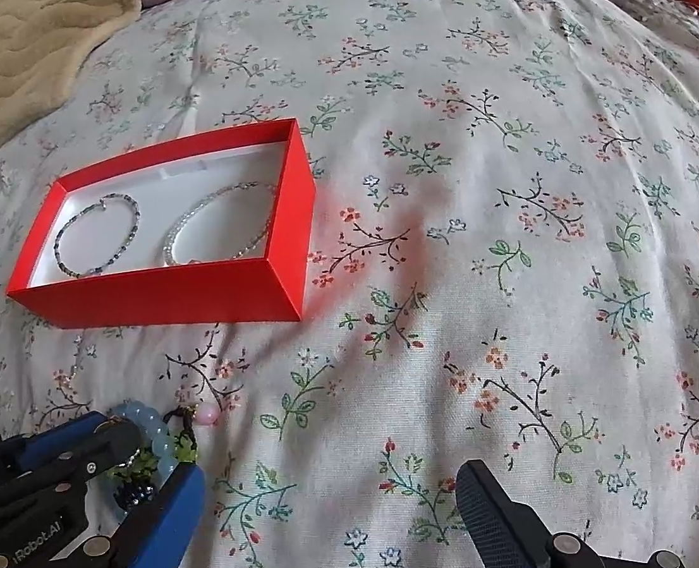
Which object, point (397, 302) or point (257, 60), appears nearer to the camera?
point (397, 302)

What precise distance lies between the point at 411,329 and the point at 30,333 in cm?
26.2

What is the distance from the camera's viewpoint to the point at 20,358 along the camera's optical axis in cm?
21.1

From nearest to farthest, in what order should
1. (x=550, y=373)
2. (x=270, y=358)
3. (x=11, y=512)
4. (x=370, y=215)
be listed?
(x=11, y=512) < (x=550, y=373) < (x=270, y=358) < (x=370, y=215)

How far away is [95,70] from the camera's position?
1.177 feet

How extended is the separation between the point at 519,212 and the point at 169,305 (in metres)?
0.20

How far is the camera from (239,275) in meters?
0.16

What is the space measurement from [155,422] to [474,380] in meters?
0.16

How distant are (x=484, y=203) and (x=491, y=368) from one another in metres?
0.10

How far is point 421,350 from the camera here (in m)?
0.18

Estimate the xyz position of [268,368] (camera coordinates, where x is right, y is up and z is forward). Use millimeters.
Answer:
(-40, -41, 186)

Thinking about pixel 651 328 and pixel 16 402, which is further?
pixel 16 402

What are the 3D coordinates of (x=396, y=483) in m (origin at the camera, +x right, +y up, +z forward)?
(0.022, -0.086, 0.153)

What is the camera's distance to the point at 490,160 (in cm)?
23.1

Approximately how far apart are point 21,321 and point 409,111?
32.8cm

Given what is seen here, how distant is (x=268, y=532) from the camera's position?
14.6 cm

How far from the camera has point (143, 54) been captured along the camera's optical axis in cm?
34.1

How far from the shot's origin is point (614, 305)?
0.18 meters

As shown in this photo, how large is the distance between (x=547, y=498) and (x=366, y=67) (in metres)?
0.32

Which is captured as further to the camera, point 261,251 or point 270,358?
point 270,358

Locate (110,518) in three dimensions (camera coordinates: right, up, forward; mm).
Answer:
(-133, -122, 155)

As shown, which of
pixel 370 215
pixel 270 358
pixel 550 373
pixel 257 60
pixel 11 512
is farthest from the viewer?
pixel 257 60

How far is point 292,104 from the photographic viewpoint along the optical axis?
0.915ft
